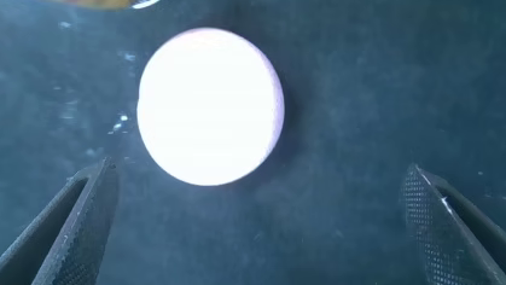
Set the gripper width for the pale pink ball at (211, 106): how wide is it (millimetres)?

Roughly 64 mm.

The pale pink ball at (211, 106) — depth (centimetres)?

Maybe 16.2 cm.

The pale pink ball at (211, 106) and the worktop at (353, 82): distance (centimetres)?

Approximately 7.2 cm.

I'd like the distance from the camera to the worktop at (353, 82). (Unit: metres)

0.186 m or so.

